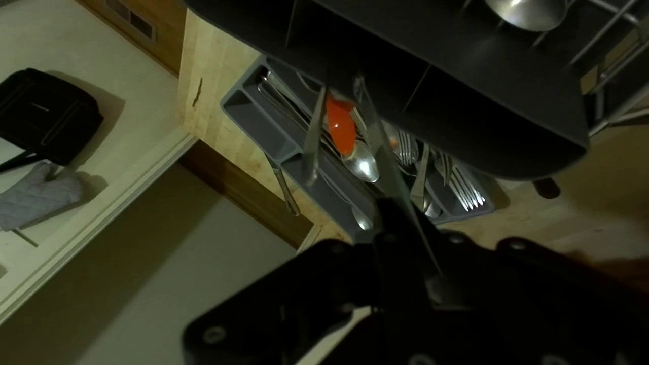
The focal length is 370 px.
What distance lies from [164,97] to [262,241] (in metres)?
1.359

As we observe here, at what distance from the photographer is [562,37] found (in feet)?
0.911

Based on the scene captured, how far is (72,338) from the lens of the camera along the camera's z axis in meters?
2.128

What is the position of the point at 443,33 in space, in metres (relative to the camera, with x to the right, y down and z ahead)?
(0.079, -0.103, 0.253)

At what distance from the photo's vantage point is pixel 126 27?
2.132m

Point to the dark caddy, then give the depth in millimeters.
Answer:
[456, 76], 218 millimeters

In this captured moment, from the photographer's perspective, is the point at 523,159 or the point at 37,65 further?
the point at 37,65

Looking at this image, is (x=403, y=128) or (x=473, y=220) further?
(x=473, y=220)

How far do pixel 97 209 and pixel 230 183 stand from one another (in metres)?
1.221

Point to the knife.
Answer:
(313, 145)

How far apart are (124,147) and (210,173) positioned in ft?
3.400

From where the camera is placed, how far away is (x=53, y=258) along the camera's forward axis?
5.129 ft

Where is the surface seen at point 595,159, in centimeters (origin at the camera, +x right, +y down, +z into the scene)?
(27.3, -2.5, 38.0)

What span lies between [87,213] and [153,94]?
780mm

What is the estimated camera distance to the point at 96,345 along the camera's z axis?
2.166 metres

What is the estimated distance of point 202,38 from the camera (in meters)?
0.522

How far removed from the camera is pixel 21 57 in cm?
186.4

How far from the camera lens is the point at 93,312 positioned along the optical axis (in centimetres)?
223.1

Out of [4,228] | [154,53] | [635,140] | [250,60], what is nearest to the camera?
[635,140]
